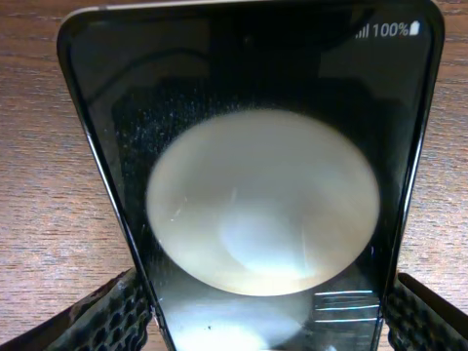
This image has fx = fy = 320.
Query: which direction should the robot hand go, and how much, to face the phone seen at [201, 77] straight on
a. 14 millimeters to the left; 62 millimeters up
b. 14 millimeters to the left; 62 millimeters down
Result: a
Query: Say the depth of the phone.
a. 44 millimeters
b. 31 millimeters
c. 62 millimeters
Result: c
